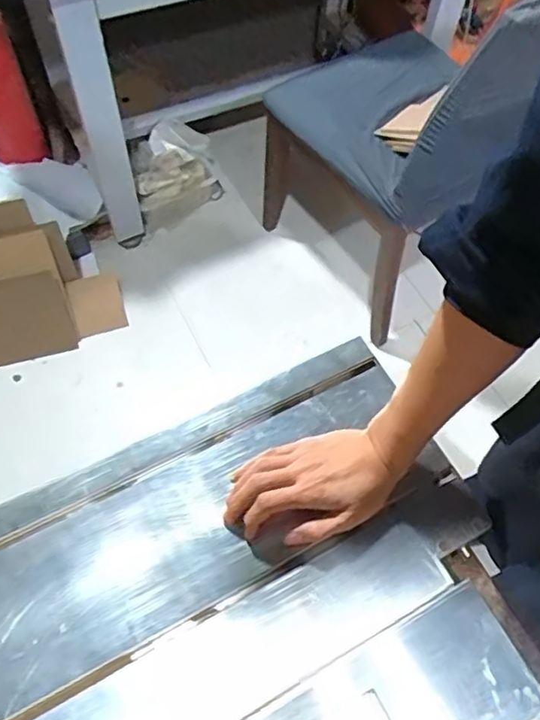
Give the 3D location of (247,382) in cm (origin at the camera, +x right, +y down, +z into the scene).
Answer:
(-6.3, 6.3, 169.8)

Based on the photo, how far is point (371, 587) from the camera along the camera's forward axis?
1.721 feet

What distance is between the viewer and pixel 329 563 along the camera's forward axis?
532 millimetres

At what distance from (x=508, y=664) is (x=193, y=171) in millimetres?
1431

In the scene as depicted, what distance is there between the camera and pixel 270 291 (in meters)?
1.625

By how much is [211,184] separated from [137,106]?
35.6 cm

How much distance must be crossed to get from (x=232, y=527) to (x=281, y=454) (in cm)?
7.8

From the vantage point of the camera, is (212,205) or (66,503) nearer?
(66,503)

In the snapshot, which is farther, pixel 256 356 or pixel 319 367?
pixel 256 356

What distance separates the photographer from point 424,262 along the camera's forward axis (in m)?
1.573

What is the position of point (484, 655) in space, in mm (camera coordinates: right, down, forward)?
(176, 242, 503)

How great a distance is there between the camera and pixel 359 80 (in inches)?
50.17

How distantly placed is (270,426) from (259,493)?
0.088m

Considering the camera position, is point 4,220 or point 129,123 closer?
point 4,220

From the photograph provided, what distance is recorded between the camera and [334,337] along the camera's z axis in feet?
5.689

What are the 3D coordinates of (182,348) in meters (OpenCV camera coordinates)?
(-0.231, -0.031, 1.572)

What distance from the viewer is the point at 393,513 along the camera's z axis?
1.808 ft

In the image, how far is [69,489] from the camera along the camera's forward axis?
55.5 cm

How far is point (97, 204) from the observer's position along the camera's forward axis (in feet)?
5.118

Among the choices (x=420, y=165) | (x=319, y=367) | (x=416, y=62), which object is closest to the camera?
(x=319, y=367)

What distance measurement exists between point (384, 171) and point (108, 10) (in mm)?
606

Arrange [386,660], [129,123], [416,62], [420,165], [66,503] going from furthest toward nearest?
[129,123] → [416,62] → [420,165] → [66,503] → [386,660]
